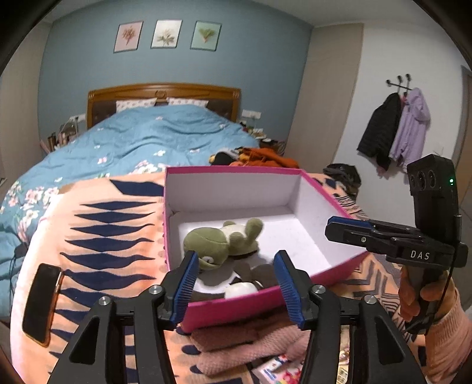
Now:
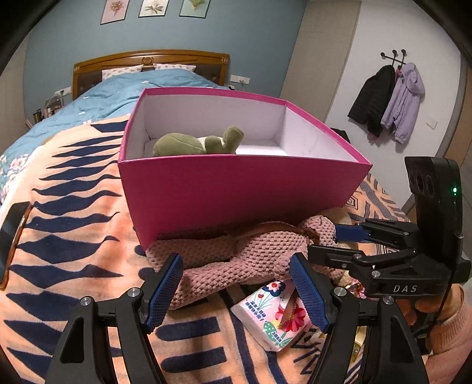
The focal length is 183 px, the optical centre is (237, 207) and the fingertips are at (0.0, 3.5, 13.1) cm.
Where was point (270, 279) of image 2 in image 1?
[281, 353]
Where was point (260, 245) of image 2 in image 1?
[276, 336]
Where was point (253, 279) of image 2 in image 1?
[270, 354]
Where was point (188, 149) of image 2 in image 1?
[214, 246]
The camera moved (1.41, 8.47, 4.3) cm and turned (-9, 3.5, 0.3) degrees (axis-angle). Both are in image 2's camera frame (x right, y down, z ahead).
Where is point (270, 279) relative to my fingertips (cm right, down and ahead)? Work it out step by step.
Same point in image 1: (281, 353)
Lens distortion: too large to triangulate
Estimated depth: about 14.9 cm
Right of the camera: about 2.9 cm
Down from the camera: about 6.3 cm
Offset = (right, down, depth) - fingertips = (2.9, 6.3, 14.9) - (0.0, 3.5, 13.1) = (2.9, 2.8, 1.8) cm
Between the fingers? no
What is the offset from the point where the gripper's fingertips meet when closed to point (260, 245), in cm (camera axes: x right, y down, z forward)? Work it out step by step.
Same point in image 1: (276, 336)
Lens distortion: too large to triangulate
Estimated depth: about 14.4 cm
Right of the camera = (x - centre x) * depth / focal length = (260 - 237) * 14.4 / 183 = 1.8 cm
Down from the camera = (y - centre y) * depth / focal length = (245 - 207) * 14.4 / 183 = 3.0 cm
Offset = (right, down, depth) - fingertips = (1.8, 3.0, 14.4) - (0.0, 3.5, 13.1) = (1.8, -0.5, 1.3) cm
Between the fingers? maybe
